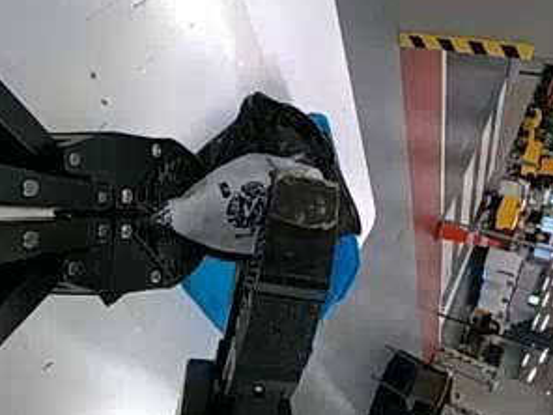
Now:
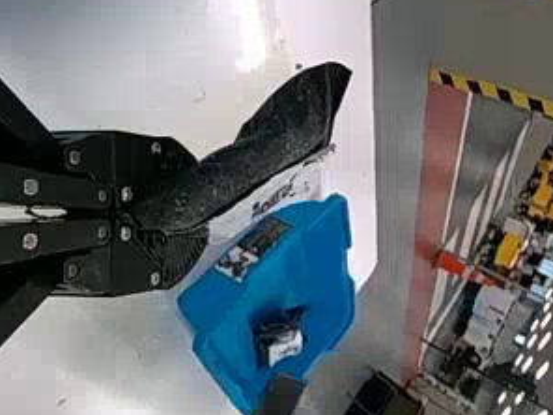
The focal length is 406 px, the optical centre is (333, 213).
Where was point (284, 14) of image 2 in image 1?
out of view
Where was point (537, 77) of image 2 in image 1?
[507, 24]
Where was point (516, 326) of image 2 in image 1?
[528, 286]
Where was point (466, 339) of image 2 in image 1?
[481, 308]
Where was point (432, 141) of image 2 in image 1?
[413, 110]
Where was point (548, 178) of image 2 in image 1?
[535, 135]
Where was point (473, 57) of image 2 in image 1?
[440, 15]
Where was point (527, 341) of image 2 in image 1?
[541, 300]
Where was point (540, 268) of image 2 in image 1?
[542, 226]
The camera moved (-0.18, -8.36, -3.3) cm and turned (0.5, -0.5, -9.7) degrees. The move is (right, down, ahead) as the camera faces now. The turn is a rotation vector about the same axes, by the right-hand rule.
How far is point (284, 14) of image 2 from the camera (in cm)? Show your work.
Match in image 1: out of view, so can't triangulate
Depth ≈ 38.9 cm
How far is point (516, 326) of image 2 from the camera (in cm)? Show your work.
Match in image 1: (528, 286)
Lens distortion: small
With the camera's turn undone = (528, 286) rotated by (-0.5, 0.5, 9.7) degrees = (517, 322)
Parallax in y = 322 - 326 = -4 px, too small to triangulate
Depth ≈ 817.4 cm
